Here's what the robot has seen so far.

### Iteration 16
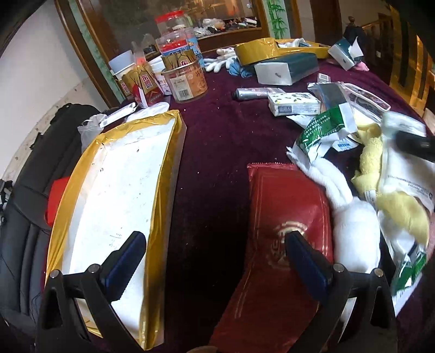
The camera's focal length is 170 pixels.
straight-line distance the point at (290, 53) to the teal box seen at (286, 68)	4.6 in.

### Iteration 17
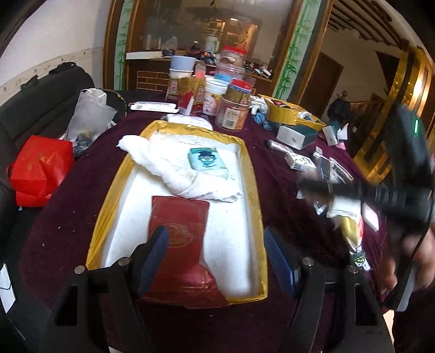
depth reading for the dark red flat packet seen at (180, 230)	6.4 in.
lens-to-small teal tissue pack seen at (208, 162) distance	11.0 in.
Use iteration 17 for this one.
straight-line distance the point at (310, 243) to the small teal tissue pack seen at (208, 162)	8.7 in.

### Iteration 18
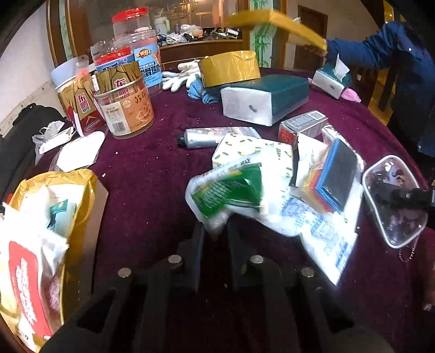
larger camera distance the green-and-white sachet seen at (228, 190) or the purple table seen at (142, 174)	The purple table.

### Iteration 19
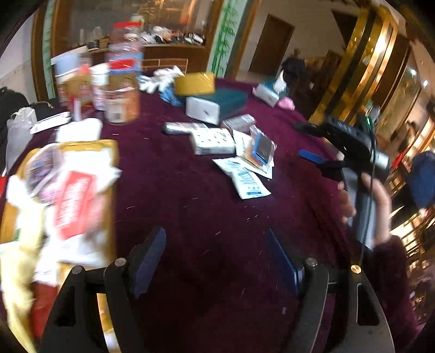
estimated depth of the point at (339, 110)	59.6 in.
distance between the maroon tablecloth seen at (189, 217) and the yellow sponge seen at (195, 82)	11.5 in.
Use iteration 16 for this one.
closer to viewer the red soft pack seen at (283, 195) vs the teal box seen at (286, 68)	The red soft pack.

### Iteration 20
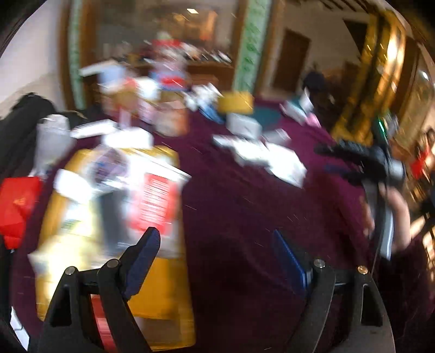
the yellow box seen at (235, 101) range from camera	15.3 in.
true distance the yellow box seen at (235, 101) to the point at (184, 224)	12.7 in.
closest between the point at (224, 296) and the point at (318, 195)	The point at (224, 296).
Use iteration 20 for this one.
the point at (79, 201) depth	6.5 in.

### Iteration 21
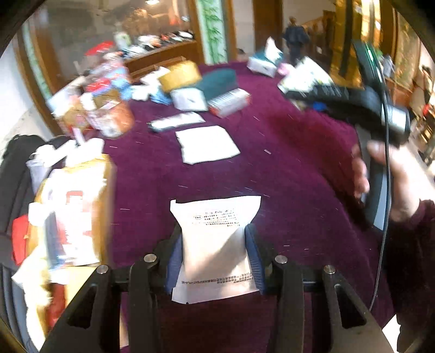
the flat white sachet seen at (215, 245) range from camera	4.8 in.
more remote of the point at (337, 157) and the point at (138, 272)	The point at (337, 157).
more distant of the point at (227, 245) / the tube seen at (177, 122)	The tube seen at (177, 122).
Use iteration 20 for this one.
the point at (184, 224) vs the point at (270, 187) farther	The point at (270, 187).
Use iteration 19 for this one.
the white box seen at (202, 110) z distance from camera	12.9 in.
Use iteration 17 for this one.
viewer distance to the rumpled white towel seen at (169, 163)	8.6 in.
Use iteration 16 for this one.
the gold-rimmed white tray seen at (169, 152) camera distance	6.7 in.
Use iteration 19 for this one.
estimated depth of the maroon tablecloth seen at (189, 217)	8.2 in.
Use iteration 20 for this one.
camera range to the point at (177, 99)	12.4 in.
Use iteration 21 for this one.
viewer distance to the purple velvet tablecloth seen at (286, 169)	8.9 in.
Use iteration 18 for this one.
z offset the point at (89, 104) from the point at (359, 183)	3.3 in.
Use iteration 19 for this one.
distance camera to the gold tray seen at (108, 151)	7.9 in.
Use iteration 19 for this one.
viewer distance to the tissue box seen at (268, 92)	19.4 in.
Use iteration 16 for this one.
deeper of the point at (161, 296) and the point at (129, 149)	The point at (129, 149).
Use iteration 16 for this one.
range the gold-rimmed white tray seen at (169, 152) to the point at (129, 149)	5.4 in.
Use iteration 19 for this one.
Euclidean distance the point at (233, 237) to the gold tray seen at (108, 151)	8.3 in.
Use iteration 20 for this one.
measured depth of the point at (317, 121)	23.2 in.
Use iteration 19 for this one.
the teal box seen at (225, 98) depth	13.4 in.
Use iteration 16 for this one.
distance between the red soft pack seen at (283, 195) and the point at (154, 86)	14.9 in.
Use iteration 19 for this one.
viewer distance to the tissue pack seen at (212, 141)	10.9 in.
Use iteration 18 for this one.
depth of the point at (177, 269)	2.8 in.
